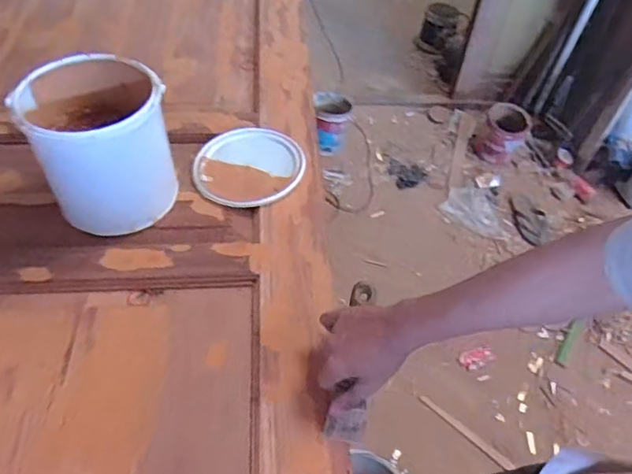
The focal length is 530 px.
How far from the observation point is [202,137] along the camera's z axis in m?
0.935

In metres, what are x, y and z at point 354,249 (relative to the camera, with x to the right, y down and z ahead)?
(0.138, 0.044, 1.927)

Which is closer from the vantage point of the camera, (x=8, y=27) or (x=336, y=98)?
(x=8, y=27)

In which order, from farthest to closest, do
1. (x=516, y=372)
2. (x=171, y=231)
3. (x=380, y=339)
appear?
(x=516, y=372)
(x=171, y=231)
(x=380, y=339)

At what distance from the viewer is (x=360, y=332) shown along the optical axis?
58.3 centimetres

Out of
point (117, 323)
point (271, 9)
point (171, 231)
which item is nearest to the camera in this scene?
point (117, 323)

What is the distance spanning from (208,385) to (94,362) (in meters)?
0.140

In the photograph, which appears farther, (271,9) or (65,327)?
(271,9)

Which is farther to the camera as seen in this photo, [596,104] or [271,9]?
[596,104]

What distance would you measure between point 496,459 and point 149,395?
117.0 cm

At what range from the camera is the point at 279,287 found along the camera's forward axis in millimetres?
735

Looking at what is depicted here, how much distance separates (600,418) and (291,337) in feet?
4.289

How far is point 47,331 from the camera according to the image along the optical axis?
0.679 meters

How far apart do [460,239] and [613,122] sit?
0.820 metres

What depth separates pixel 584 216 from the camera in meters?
2.155

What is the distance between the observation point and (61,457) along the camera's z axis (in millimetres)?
573

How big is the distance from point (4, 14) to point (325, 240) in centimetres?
114.9

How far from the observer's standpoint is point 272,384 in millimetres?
642

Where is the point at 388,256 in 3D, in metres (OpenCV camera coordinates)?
(0.263, 0.070, 1.933)

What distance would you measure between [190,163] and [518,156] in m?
1.828

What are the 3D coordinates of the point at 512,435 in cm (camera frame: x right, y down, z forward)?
(55.8, 56.5, 151.8)

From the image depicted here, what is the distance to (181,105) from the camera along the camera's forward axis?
0.981m

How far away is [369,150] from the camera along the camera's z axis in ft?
7.607
